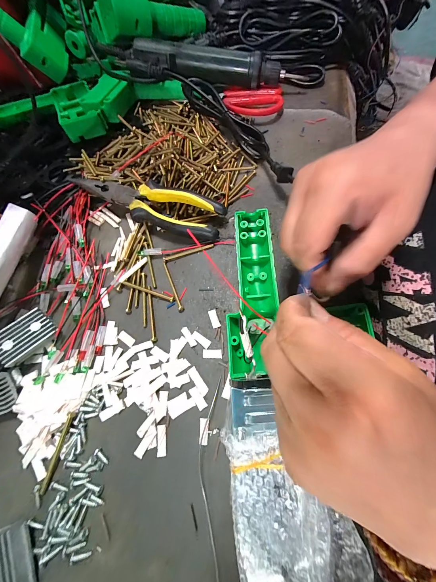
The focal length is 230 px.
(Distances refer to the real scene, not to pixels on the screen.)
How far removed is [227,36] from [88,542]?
2.006 feet

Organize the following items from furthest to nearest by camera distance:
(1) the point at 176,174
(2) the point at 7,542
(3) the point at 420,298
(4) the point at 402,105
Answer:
(4) the point at 402,105 > (1) the point at 176,174 > (2) the point at 7,542 > (3) the point at 420,298

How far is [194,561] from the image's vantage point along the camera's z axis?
7.19 inches

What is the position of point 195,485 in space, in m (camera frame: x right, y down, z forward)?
(-0.014, 0.144, 0.197)

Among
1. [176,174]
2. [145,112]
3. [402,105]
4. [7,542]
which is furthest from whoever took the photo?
[402,105]

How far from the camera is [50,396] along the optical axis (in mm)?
228

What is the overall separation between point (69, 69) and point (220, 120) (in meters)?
0.316

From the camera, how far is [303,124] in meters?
0.286

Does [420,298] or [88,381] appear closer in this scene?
[420,298]

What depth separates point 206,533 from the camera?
18.5 centimetres

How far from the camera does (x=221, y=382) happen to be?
0.695ft

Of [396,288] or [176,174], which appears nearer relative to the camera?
[396,288]

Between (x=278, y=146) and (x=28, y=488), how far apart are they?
16.61 inches

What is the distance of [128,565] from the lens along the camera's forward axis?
192 millimetres

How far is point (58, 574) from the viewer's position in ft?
0.647

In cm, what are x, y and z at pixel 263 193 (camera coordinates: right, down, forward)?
(5.7, -12.0, 25.7)

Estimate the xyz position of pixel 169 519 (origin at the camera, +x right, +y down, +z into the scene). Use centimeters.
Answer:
(-3.2, 16.1, 19.2)

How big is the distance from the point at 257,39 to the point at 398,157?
38.8cm

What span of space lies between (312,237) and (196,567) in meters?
0.234

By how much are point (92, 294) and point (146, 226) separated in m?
0.093

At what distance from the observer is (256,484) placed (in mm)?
167

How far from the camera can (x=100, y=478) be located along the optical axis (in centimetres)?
21.0

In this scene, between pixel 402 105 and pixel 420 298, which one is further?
pixel 402 105
